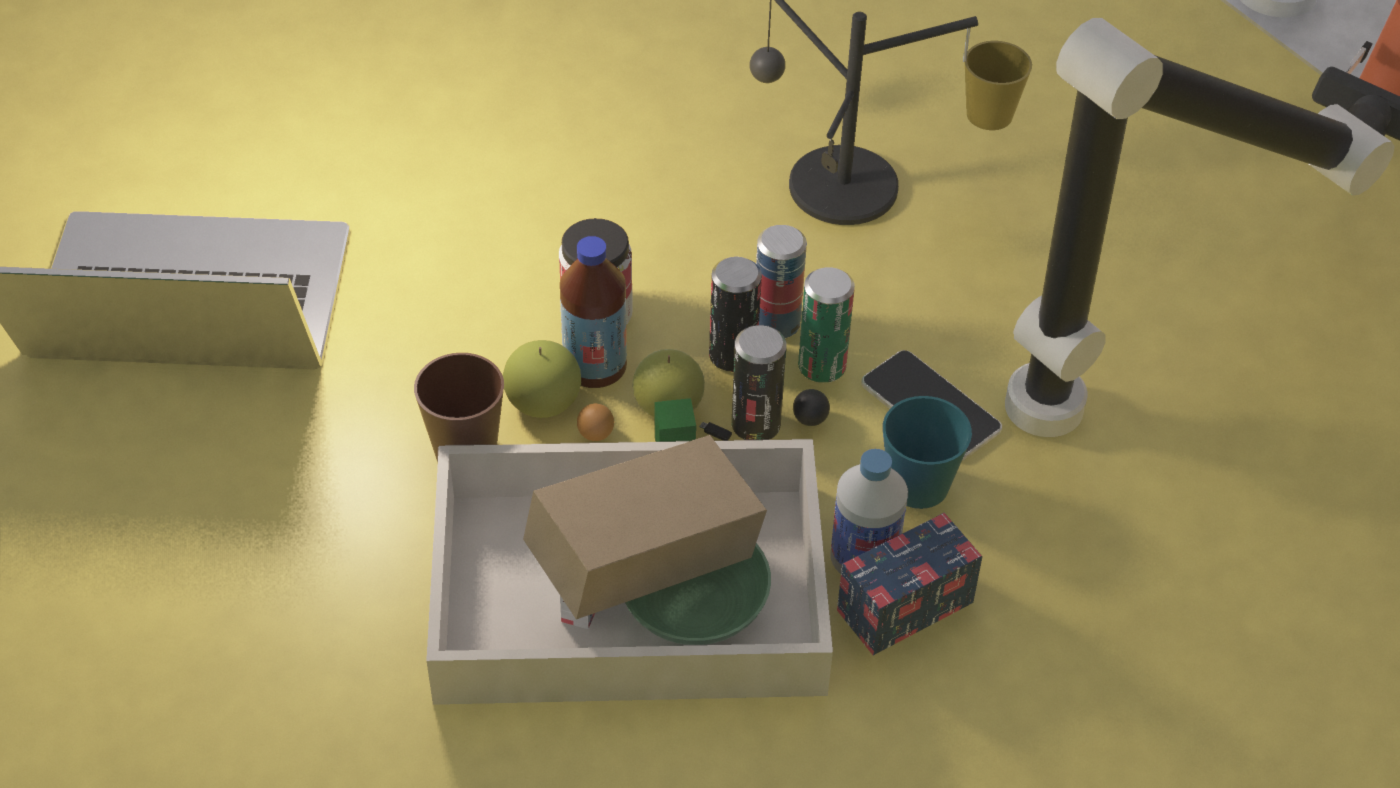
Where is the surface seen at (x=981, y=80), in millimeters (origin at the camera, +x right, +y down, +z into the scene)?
(317, -353, 2364)

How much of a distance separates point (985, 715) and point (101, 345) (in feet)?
3.33

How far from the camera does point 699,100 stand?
2.59m

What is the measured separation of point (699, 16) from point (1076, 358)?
80.3 centimetres

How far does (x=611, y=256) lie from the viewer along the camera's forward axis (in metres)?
2.25

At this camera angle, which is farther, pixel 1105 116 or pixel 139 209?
pixel 139 209

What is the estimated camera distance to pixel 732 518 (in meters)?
2.01

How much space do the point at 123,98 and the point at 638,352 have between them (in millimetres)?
760

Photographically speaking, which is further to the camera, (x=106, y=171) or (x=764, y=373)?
(x=106, y=171)

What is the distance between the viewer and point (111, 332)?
2224 millimetres

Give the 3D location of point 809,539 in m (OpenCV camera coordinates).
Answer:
(0.108, 0.144, 2.075)

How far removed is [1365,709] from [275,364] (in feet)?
3.88

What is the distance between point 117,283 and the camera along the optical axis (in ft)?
6.93

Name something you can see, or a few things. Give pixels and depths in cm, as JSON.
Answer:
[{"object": "ball", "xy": [595, 422], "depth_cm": 220.3}, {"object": "can", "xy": [758, 383], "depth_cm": 215.7}]

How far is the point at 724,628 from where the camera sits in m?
2.06

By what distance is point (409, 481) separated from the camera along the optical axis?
2192 millimetres

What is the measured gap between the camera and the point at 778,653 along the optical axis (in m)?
1.97

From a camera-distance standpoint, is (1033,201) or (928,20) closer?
(1033,201)
